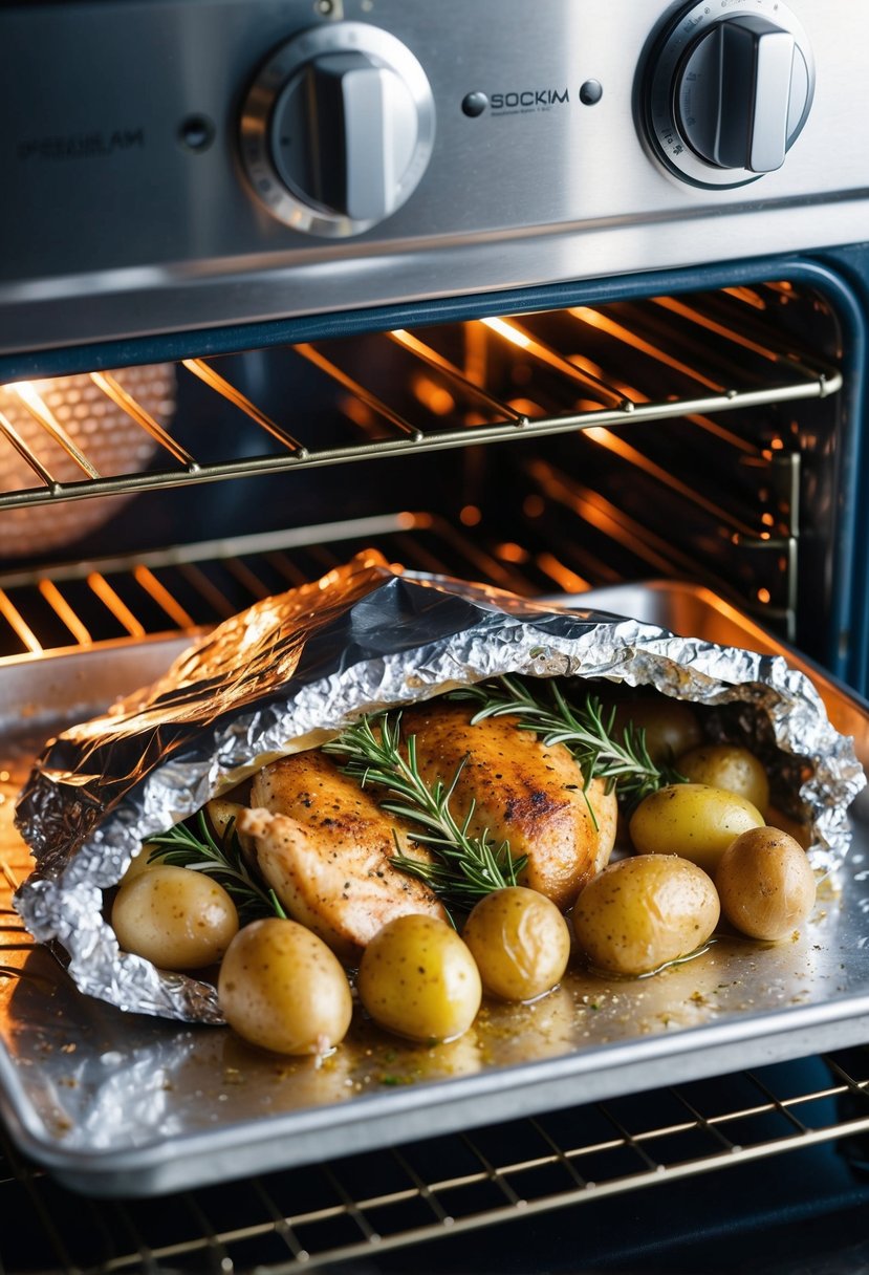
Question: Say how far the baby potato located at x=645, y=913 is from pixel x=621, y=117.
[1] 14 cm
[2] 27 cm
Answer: [2] 27 cm

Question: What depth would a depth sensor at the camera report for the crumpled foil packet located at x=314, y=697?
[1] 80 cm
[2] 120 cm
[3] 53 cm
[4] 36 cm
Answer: [1] 80 cm

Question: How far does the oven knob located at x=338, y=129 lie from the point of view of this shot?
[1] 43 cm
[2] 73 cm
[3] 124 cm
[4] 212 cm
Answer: [2] 73 cm

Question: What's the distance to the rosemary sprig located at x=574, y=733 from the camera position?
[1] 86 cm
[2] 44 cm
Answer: [1] 86 cm

